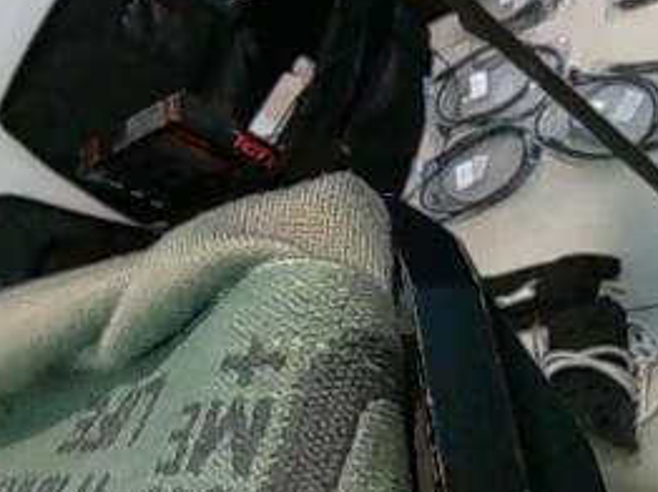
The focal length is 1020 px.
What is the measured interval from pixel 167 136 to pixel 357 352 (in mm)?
1245

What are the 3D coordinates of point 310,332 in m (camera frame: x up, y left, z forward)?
(-0.007, 0.002, 0.084)

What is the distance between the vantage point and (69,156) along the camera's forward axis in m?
1.44

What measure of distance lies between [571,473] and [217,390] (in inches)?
1.16

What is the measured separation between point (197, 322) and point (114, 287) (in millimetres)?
17

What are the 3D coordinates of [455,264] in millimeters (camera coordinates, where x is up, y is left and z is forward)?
(-2, -11, 95)

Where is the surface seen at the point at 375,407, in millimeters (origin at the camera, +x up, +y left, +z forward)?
(-12, -3, 79)

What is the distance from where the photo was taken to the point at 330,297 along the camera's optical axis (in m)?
0.09

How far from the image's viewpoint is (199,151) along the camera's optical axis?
4.308ft

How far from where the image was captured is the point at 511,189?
1.26 m

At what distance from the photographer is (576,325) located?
1080 millimetres

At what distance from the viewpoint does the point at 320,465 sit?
0.248ft

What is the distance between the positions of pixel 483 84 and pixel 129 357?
4.262 feet

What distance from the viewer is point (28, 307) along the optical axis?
0.418 feet

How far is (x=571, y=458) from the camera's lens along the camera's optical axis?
0.267ft

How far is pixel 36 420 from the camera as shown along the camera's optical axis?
0.13 meters
